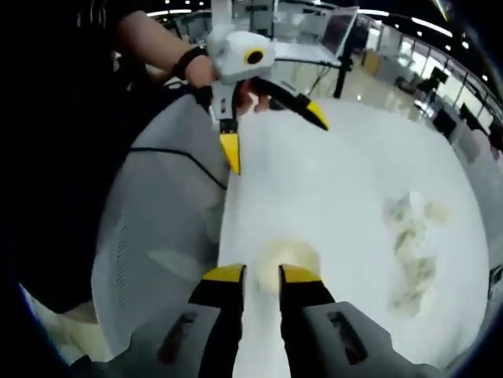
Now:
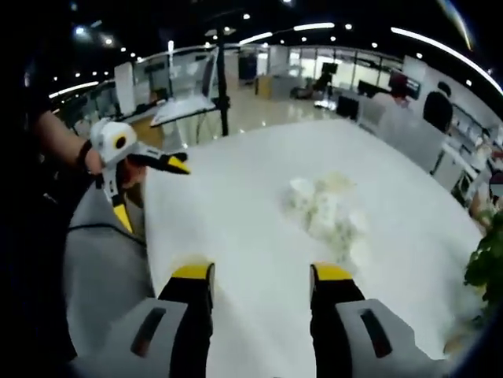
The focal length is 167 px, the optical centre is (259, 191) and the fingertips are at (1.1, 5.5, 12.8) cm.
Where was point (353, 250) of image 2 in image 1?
[426, 292]
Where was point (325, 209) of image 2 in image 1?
[421, 238]
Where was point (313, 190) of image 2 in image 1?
[422, 212]
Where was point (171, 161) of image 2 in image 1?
[311, 105]
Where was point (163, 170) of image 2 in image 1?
[296, 113]
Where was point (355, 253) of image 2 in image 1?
[426, 296]
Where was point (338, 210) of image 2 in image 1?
[428, 244]
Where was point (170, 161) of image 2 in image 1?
[310, 105]
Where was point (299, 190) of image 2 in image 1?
[412, 204]
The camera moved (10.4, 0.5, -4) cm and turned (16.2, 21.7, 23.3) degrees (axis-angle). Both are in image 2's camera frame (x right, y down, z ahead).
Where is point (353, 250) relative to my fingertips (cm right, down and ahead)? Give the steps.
In image 1: (426, 292)
Lens distortion: too large to triangulate
Depth by eye: about 21.6 cm
Right of the camera: about 14.3 cm
Down from the camera: about 8.9 cm
From the fingertips = (right, down, depth) - fingertips = (14.3, 8.9, 21.6) - (1.1, 5.5, 12.8) = (13.2, 3.4, 8.8) cm
If I closed now, would that point be between the fingertips? no
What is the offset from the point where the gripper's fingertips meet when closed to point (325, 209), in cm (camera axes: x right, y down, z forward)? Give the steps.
In image 1: (421, 238)
Lens distortion: too large to triangulate
Depth by eye: about 31.1 cm
Right of the camera: about 13.0 cm
Down from the camera: about 3.6 cm
From the fingertips = (right, down, depth) - fingertips = (13.0, 3.6, 31.1) - (1.1, 5.5, 12.8) = (11.9, -1.9, 18.3) cm
If I closed now, would that point be between the fingertips? no
